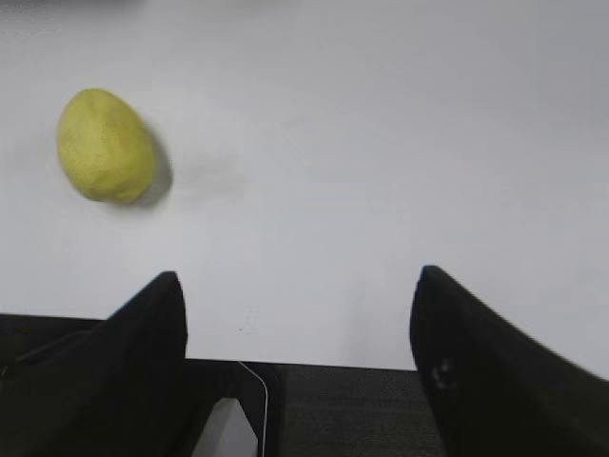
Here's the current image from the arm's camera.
lateral delta fingertips to the yellow oval fruit at pixel 105,145
In cm, please. Roughly is fine. Just the number. Count right as positive. -13
